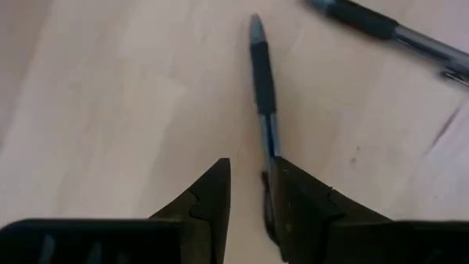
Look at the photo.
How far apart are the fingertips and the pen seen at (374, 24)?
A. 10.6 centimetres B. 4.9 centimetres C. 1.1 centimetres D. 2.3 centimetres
A.

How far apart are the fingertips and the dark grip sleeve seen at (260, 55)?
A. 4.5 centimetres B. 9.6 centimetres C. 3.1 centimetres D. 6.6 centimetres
D.

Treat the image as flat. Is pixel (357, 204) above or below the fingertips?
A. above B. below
B.

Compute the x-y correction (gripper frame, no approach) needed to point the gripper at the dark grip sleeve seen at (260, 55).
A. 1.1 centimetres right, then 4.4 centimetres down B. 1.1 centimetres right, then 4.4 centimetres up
B.

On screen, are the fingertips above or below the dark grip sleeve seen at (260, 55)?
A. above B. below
B.

